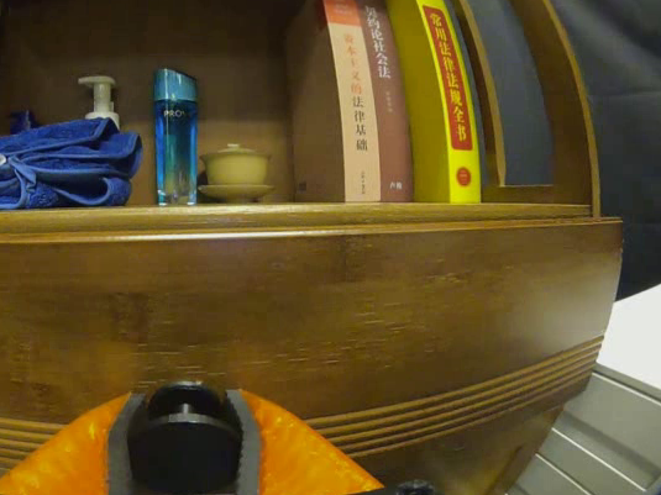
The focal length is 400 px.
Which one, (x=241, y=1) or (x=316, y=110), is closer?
(x=316, y=110)

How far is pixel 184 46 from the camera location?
1.597 ft

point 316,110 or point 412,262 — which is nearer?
point 412,262

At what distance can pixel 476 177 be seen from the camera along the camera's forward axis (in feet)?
1.237

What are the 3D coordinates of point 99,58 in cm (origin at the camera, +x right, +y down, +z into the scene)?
(-29.8, -31.3, 44.1)

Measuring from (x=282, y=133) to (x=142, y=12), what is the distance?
0.301m

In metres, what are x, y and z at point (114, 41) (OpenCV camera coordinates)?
(-0.279, -0.346, 0.446)

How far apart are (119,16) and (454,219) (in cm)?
56.3

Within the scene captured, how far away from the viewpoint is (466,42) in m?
0.354

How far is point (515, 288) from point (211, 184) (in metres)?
0.364

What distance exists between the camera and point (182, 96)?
435 mm

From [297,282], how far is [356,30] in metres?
0.354

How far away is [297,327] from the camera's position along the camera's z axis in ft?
0.590

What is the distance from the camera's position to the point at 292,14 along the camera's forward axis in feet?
1.779

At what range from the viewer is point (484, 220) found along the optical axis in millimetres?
217

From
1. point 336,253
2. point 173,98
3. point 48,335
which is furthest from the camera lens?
point 173,98

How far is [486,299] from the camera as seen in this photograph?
0.215m

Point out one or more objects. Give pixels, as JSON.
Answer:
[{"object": "dark round drawer knob", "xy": [184, 446]}]
